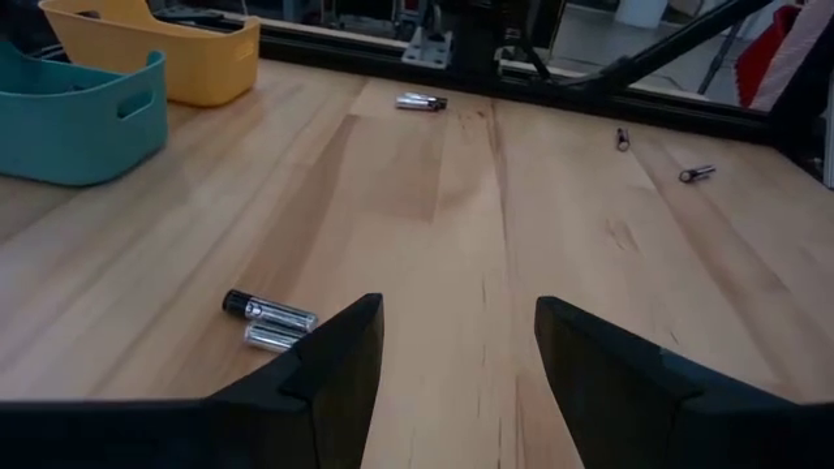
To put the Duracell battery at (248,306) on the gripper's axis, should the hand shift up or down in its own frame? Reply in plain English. For pointing at the Duracell battery at (248,306), the required vertical shift in the tool frame is down.
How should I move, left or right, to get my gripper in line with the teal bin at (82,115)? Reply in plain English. Left, no doubt.
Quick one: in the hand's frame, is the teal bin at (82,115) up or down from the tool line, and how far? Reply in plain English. In gripper coordinates, the vertical correction needed to align with the teal bin at (82,115) is 1.6 in up.
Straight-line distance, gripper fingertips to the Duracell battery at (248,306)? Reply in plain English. The fingertips are 4.6 in from the Duracell battery at (248,306).
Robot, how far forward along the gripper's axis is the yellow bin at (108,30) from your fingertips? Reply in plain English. 10.1 in forward.
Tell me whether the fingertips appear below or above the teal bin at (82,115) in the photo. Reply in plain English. In the photo, the fingertips are below the teal bin at (82,115).
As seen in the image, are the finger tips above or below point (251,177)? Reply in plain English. In the image, the finger tips are below point (251,177).
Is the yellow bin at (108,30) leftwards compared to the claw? yes
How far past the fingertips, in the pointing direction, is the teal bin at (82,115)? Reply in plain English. Approx. 5.3 in.
